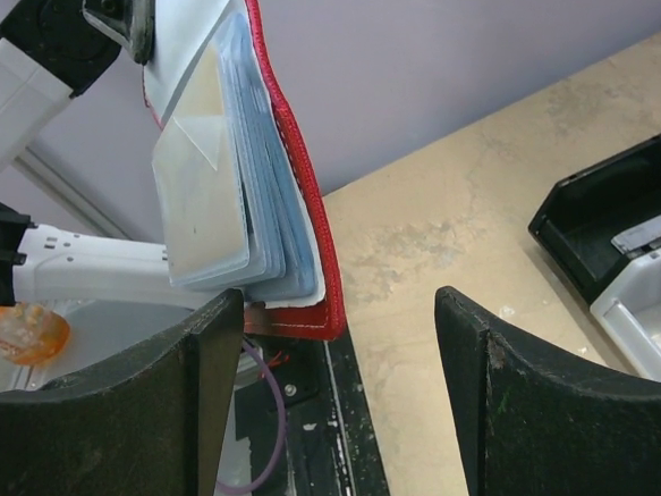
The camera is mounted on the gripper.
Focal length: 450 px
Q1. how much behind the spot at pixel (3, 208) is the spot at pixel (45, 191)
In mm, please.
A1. 247 mm

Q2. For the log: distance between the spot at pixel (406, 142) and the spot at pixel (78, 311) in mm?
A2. 686 mm

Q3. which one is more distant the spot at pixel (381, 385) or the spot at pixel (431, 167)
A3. The spot at pixel (431, 167)

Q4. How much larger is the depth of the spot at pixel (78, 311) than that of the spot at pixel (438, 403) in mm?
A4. 395 mm

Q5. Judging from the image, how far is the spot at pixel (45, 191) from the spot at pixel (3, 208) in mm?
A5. 278 mm

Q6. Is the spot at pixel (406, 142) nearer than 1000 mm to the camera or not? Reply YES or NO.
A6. YES

